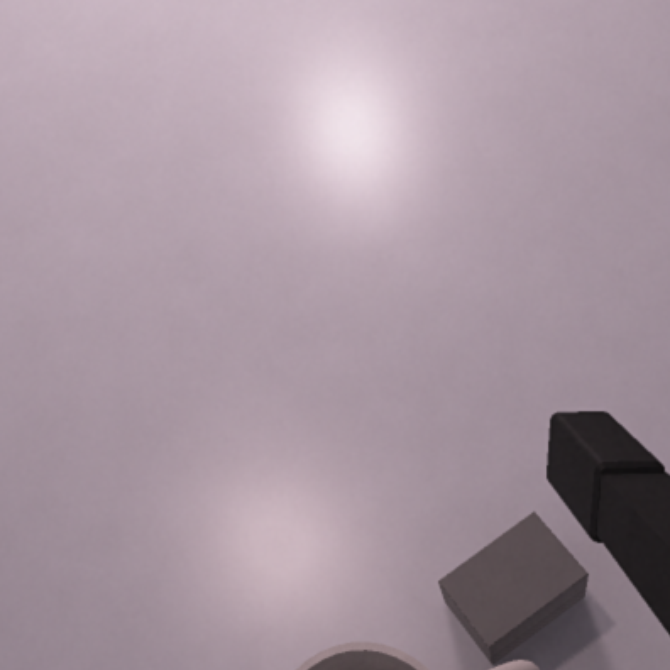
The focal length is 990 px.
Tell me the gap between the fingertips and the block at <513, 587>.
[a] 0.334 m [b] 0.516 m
[a] 0.334 m
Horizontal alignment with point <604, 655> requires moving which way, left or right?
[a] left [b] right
[b] right
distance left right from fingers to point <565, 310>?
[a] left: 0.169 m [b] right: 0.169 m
[b] right: 0.169 m
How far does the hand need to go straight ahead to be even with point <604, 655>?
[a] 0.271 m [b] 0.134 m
[a] 0.271 m
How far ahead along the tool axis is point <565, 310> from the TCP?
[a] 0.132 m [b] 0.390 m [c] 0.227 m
[b] 0.390 m
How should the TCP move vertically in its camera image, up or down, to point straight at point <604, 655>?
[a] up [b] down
[b] down
